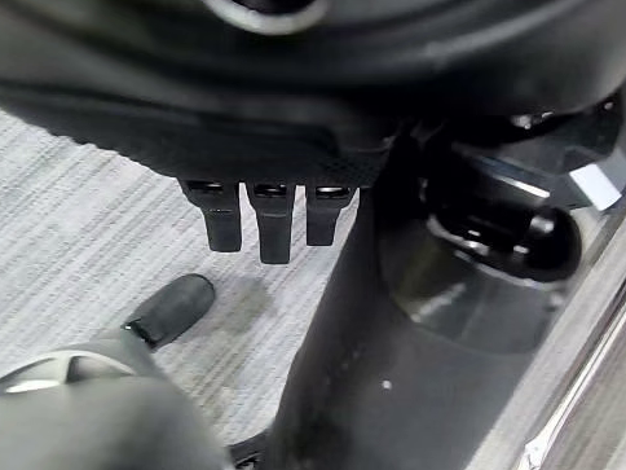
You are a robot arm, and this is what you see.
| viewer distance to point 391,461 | 0.074 meters |
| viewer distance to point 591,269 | 0.714 meters |
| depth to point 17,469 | 0.153 meters |
